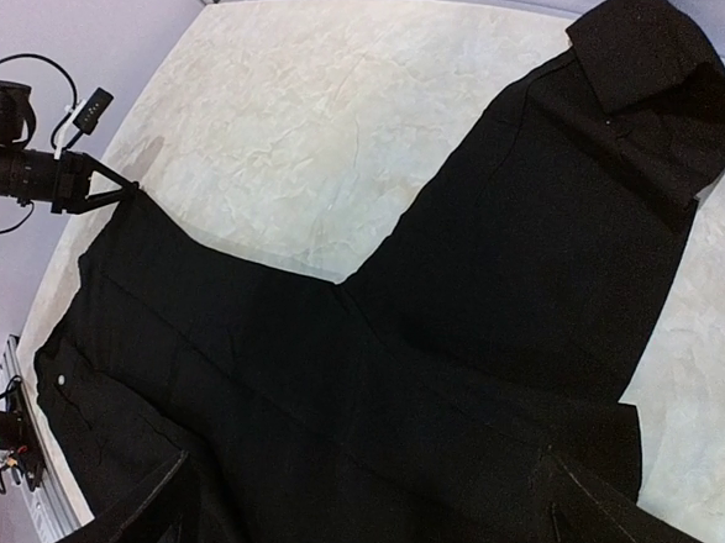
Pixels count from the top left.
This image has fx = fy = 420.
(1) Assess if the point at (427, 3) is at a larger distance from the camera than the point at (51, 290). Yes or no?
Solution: no
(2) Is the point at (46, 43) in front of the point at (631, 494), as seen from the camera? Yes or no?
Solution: no
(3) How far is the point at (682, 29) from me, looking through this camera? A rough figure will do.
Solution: 180 mm
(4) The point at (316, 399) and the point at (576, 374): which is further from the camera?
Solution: the point at (316, 399)
